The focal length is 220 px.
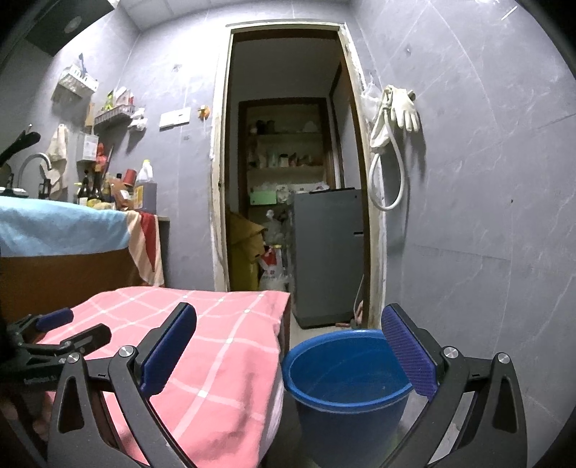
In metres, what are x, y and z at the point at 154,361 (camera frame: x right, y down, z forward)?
(-0.050, 0.046, 0.063)

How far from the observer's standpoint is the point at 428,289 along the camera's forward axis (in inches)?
27.78

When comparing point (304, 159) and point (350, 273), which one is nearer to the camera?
point (350, 273)

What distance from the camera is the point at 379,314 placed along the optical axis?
0.95 meters

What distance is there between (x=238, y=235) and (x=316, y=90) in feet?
5.79

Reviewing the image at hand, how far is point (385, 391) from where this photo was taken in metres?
0.40

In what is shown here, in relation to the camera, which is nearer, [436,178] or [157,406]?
[157,406]

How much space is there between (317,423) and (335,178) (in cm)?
207.8

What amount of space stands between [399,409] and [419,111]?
0.92m

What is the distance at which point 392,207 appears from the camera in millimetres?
832

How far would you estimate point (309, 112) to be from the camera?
214.0 centimetres

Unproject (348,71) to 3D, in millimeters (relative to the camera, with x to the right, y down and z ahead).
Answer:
(349, -944, 936)

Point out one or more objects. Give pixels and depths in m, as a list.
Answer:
- blue bucket (345, 381): 0.456 m

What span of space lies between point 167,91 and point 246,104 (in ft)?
4.66

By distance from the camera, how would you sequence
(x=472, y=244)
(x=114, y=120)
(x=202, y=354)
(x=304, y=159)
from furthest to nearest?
(x=304, y=159) → (x=114, y=120) → (x=472, y=244) → (x=202, y=354)

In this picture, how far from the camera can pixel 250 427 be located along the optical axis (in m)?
0.18

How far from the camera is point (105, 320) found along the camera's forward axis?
0.31m

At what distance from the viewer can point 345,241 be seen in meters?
1.31
